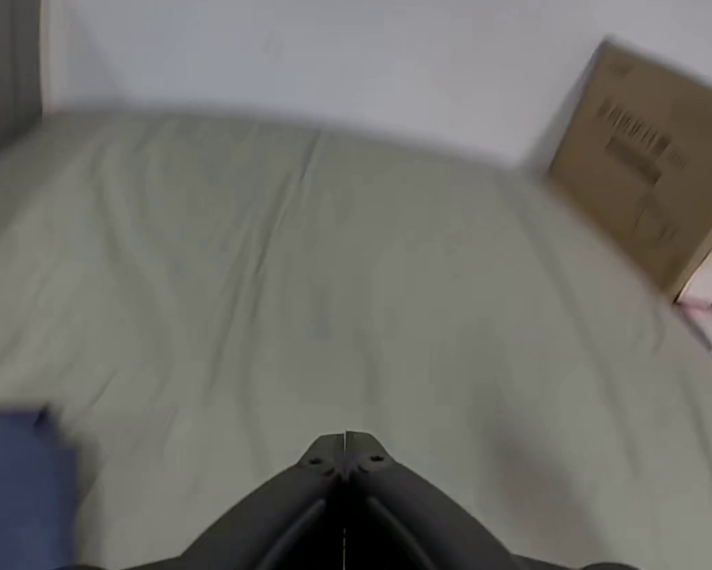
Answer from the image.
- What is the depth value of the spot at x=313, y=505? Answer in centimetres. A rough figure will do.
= 7
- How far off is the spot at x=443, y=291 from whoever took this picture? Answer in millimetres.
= 558
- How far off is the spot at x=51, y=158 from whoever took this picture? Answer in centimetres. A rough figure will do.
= 54
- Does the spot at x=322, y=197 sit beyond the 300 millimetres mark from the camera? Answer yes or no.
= Yes.
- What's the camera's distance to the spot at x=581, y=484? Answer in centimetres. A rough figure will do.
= 35
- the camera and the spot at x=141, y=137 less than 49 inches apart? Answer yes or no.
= Yes.
